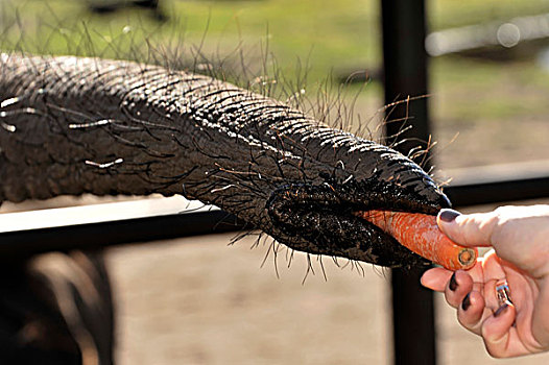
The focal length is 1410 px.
Question: Could you estimate how far the carrot located at (423, 238) is from the camera? Use inches.
Answer: 32.6 inches

